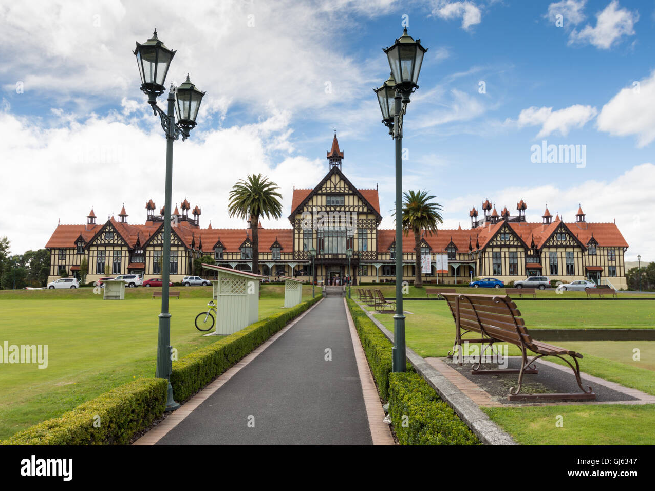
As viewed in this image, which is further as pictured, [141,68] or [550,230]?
[550,230]

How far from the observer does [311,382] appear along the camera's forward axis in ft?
24.8

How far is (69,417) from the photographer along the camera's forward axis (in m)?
4.12

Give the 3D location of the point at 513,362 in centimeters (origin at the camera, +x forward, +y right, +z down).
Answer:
(725, 333, 210)

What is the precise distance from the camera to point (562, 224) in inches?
2282

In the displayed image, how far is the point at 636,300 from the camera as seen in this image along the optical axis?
109 ft

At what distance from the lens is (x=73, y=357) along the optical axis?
9.43 metres

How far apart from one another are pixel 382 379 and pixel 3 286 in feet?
295

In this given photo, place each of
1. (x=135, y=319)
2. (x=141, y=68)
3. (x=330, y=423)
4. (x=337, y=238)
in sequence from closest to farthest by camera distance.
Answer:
(x=330, y=423) < (x=141, y=68) < (x=135, y=319) < (x=337, y=238)

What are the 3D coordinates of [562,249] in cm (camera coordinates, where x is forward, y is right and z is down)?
(5830, 3382, 56)

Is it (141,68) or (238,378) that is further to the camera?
(238,378)

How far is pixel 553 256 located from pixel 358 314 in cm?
5241

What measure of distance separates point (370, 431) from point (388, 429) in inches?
10.7

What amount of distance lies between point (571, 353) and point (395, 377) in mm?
2242

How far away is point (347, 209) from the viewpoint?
5599cm

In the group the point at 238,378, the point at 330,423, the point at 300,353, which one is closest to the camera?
the point at 330,423

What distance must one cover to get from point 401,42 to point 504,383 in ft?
17.8

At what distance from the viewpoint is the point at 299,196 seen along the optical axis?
62.1 meters

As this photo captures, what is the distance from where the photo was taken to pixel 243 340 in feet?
32.8

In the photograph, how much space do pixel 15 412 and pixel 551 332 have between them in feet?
37.8

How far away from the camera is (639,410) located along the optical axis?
448 centimetres

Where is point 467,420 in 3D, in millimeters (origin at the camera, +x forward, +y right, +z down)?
(4011, 1389, 1733)

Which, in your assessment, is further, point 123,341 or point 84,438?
point 123,341
